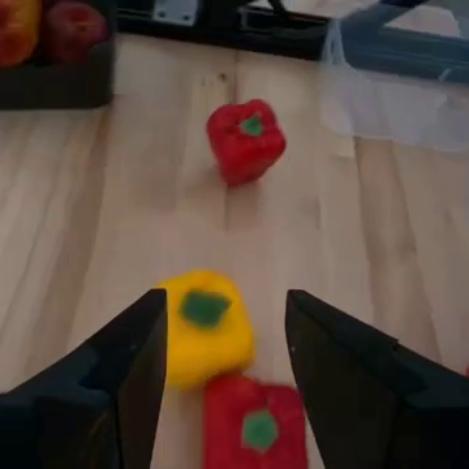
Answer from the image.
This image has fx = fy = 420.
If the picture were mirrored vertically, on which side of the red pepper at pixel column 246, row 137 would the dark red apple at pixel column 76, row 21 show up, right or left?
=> left
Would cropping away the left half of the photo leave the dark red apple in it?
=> no
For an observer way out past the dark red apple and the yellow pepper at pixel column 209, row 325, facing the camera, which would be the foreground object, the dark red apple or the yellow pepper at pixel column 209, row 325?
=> the dark red apple
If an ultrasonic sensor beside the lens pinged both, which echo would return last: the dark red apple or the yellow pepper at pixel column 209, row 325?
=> the dark red apple
